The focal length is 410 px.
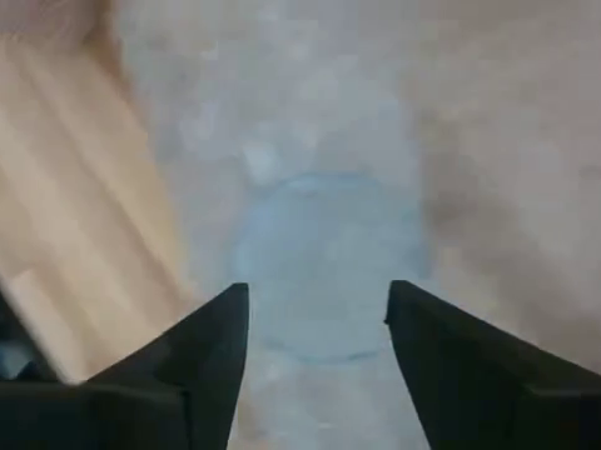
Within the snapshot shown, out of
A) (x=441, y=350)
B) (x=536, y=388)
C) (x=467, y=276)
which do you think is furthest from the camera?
(x=467, y=276)

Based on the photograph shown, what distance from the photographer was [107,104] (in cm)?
28.8

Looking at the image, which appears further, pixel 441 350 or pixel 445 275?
pixel 445 275

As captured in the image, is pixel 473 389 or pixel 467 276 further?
pixel 467 276

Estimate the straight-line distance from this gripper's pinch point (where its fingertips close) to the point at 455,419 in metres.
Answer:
0.045

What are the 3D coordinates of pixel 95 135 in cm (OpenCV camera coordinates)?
(-15.3, -6.7, 29.4)

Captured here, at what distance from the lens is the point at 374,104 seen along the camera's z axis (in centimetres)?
24.9

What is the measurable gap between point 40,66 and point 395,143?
0.903 feet

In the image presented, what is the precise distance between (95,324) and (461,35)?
32.3 centimetres

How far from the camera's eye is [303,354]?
26.7 cm

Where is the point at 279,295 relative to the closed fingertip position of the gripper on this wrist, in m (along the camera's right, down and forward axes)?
(-0.019, 0.028, 0.159)

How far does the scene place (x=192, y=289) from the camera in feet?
0.927

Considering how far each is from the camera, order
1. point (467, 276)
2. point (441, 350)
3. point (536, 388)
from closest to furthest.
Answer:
point (536, 388), point (441, 350), point (467, 276)

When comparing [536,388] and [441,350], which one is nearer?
[536,388]

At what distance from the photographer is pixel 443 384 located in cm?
7.8

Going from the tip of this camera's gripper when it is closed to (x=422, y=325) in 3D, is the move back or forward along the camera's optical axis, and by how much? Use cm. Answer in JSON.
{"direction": "back", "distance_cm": 2.4}

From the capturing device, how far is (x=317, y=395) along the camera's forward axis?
26.7cm

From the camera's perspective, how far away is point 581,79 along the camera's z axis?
228mm

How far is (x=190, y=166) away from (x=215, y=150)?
0.070ft

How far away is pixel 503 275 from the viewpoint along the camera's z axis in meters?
0.241

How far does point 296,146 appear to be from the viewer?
0.260m

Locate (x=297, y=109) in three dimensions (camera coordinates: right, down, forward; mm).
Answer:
(-3, -73, 258)

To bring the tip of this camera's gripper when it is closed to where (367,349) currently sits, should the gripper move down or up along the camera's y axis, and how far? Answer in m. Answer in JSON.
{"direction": "down", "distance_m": 0.060}

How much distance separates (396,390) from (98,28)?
322 mm

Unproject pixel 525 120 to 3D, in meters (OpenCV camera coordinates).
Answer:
(0.126, -0.059, 0.234)

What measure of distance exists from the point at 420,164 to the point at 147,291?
207 mm

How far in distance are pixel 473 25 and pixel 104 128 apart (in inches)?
9.92
